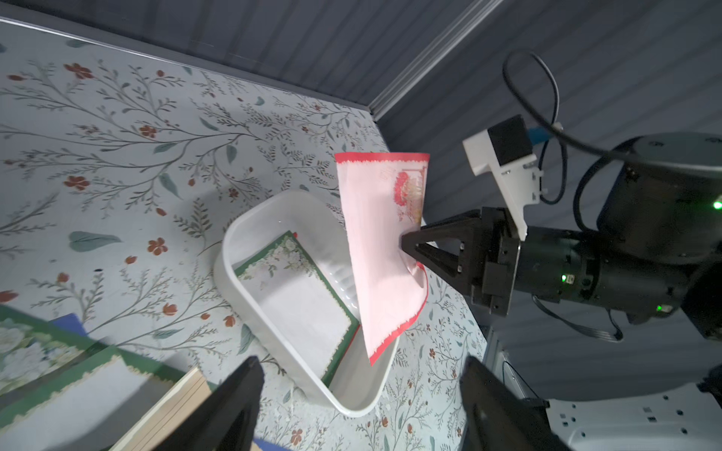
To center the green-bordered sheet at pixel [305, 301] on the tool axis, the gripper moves 0.074 meters left and 0.153 meters down.
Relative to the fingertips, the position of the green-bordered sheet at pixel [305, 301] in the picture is higher.
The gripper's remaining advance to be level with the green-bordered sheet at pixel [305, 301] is 0.199 meters.
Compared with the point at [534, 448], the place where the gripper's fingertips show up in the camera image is higher.
